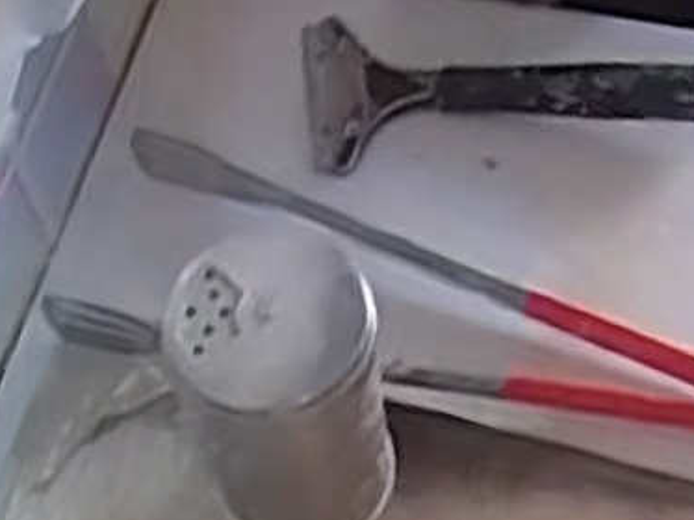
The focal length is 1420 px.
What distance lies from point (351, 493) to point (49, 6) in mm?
232

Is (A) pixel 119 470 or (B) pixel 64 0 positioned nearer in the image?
(B) pixel 64 0

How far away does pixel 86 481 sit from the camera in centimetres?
64.7

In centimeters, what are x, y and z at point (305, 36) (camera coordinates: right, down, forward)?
(-2.3, -12.4, 79.7)

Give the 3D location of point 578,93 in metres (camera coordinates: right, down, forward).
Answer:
(0.119, -0.085, 0.725)

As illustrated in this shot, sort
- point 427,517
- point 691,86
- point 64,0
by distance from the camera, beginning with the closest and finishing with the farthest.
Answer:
point 64,0 → point 427,517 → point 691,86

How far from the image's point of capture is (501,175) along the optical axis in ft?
2.41

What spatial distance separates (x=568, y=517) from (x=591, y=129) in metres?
0.22

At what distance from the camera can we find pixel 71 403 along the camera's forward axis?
0.68 meters

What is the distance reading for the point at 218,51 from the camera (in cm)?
80.9

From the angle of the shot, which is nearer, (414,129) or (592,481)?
(592,481)

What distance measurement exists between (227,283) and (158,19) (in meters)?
0.34

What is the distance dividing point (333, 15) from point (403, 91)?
8.1cm

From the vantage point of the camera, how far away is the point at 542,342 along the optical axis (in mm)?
680

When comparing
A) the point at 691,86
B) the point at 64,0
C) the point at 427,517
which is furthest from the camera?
the point at 691,86

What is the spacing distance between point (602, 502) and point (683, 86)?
0.22 metres

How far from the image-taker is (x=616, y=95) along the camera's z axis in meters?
0.72

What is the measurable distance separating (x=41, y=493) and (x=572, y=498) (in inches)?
9.47

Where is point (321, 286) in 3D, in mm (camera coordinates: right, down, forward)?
(-9, 10, 506)

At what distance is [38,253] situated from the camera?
0.71 meters

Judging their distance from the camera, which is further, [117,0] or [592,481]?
[117,0]

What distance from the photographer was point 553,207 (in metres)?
0.72

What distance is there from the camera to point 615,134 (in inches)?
29.35
